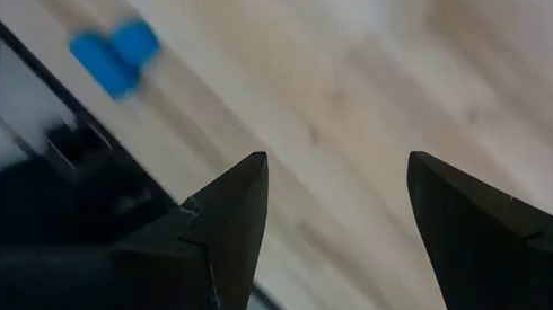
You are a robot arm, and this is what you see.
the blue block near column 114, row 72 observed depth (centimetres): 32.8
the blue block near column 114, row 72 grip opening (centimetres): 3.0
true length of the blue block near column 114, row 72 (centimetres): 7.2
